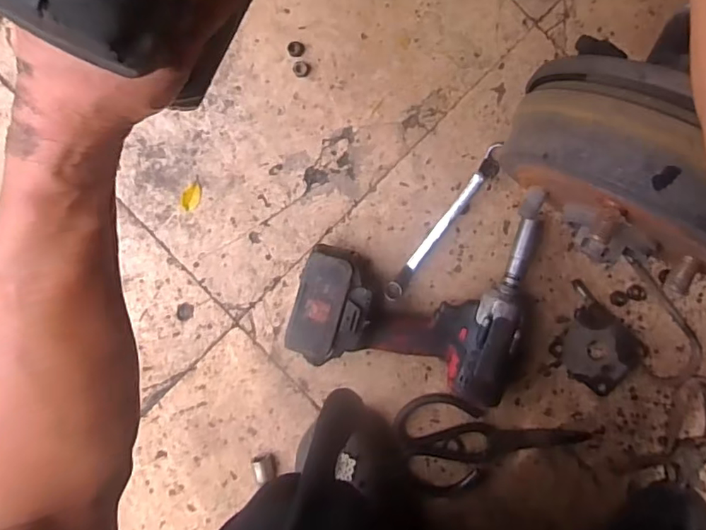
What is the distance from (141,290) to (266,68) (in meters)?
0.300

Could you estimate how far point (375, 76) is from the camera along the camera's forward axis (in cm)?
59.8

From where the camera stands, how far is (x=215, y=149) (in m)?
0.633

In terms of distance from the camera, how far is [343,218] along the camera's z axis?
2.045 feet

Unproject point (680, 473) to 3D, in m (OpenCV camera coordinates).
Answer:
(0.370, 0.233, 0.594)

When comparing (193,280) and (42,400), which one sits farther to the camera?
(193,280)

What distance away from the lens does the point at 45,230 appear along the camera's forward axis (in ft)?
0.779

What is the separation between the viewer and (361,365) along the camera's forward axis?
25.21 inches

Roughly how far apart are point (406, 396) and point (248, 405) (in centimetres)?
18.7

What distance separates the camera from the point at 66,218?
0.784 ft

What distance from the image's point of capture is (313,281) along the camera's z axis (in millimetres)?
561

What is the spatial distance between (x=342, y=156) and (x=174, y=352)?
0.306m

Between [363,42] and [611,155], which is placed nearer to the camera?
[611,155]

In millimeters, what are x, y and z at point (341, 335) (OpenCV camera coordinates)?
(-10, 71, 568)

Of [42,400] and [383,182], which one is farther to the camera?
[383,182]

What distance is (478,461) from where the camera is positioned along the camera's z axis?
24.89 inches

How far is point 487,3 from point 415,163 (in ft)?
0.674

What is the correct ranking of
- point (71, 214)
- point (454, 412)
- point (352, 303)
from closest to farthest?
point (71, 214)
point (352, 303)
point (454, 412)

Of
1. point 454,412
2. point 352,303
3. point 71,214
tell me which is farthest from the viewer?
point 454,412

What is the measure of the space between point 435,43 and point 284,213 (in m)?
0.267

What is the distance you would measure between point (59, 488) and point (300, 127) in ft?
1.453

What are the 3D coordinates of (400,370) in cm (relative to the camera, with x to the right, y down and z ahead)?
(5.8, 12.1, 63.7)

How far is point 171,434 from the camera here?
2.217ft
